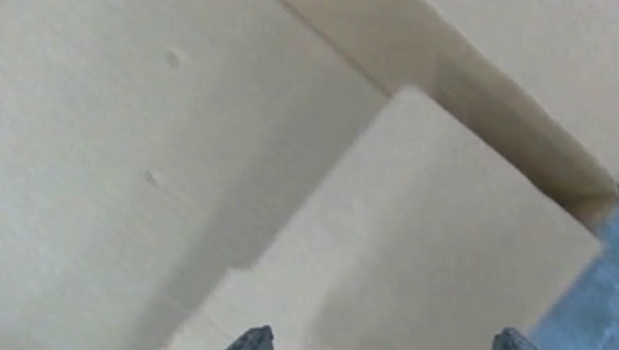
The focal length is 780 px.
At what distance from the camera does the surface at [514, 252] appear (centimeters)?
17.6
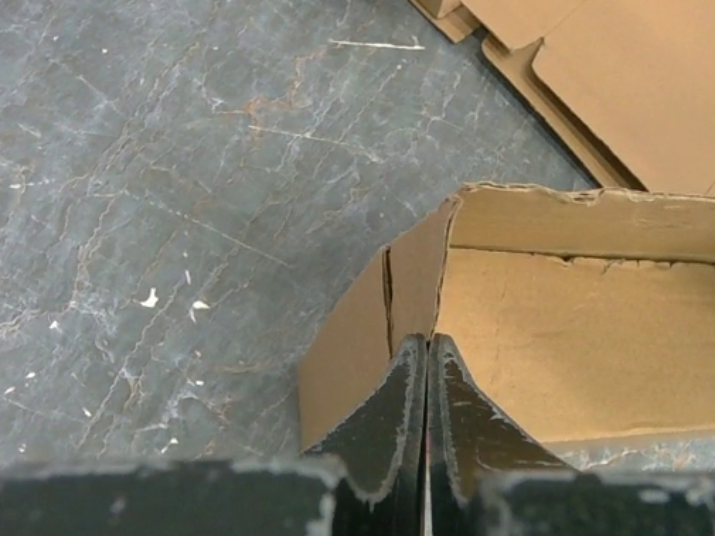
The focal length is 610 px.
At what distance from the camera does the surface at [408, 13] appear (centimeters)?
44.6
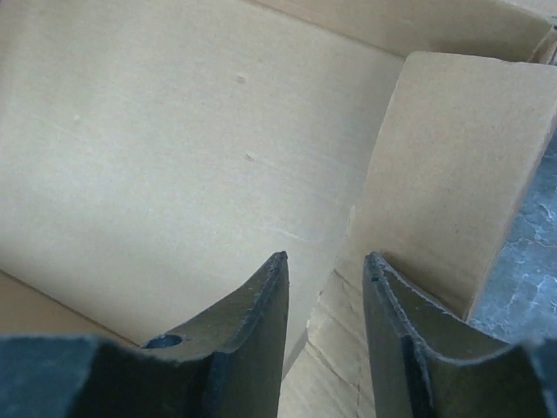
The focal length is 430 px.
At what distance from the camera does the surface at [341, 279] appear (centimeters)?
16.1
